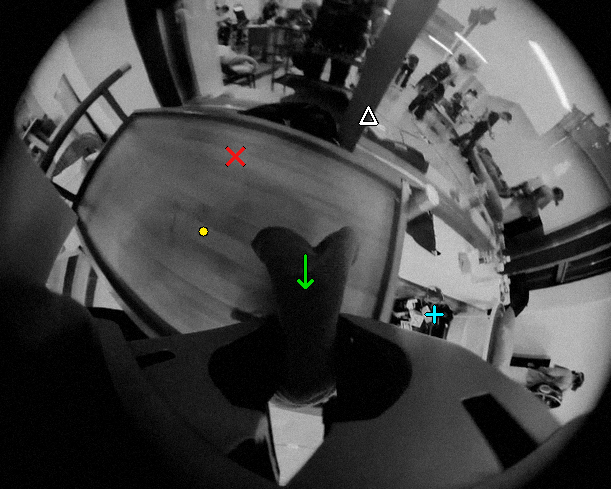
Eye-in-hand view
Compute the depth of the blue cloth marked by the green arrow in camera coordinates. 7.6cm
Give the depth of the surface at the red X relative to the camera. 15.8cm
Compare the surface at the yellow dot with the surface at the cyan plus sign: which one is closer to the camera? the surface at the yellow dot
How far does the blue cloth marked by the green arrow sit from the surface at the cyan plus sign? 121.1cm
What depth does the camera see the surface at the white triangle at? 31.4cm
